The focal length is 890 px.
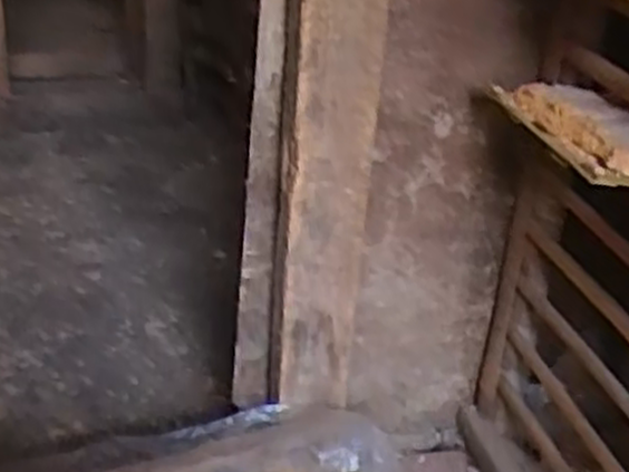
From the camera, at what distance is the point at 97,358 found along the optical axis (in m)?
1.379

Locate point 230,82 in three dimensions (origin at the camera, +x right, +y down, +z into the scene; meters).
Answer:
(-0.209, -0.389, 2.287)

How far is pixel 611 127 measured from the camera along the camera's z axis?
83.7 centimetres

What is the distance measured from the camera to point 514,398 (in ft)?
3.707

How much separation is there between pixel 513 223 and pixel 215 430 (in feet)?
1.388

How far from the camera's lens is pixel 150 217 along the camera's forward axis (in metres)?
1.812

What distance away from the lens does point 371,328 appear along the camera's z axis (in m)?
1.113

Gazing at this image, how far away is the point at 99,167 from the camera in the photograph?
1.914m

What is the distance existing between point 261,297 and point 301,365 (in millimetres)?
92

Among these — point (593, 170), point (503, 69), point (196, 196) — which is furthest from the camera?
point (196, 196)

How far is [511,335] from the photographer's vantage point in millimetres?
1110

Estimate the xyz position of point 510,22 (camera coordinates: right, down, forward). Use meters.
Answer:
(0.211, -0.230, 0.940)

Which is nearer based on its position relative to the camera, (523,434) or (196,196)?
(523,434)

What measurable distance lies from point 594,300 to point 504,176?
177 mm

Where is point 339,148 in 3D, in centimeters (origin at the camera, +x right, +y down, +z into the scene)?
(2.7, -9.0, 92.3)

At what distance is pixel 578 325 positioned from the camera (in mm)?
1002

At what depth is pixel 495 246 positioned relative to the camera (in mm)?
1069

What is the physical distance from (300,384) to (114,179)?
974mm

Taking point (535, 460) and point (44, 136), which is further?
point (44, 136)

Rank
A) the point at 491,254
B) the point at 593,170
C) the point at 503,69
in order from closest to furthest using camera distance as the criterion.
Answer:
the point at 593,170
the point at 503,69
the point at 491,254

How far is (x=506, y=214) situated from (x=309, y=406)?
0.328 meters

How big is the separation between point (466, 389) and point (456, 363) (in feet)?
0.141

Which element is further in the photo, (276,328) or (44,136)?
(44,136)
